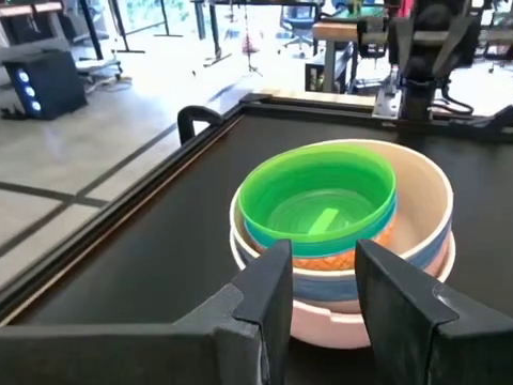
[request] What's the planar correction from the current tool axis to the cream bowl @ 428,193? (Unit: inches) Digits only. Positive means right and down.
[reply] [3.8, 1.4]
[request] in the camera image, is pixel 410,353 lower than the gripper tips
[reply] yes
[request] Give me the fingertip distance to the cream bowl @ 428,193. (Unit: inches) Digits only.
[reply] 7.5
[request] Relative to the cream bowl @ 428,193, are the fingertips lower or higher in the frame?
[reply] lower
